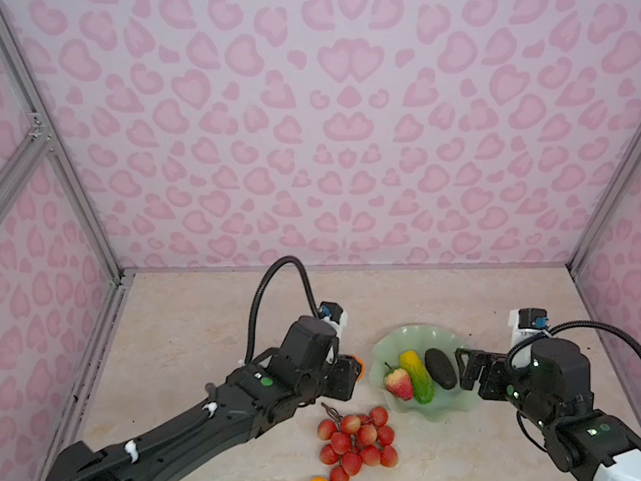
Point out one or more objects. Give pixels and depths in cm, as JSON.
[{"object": "red lychee bunch", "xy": [352, 442], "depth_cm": 89.6}]
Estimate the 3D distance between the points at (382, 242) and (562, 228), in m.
0.442
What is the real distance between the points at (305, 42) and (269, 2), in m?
0.088
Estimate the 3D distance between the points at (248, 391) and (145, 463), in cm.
15.4
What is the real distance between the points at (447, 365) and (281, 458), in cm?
38.4
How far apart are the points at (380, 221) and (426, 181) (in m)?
0.145
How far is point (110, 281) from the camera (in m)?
1.262
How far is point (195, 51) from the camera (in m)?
0.879
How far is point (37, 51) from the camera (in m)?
0.862
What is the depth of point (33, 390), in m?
0.949
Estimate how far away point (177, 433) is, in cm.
50.5
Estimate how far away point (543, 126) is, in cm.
98.8
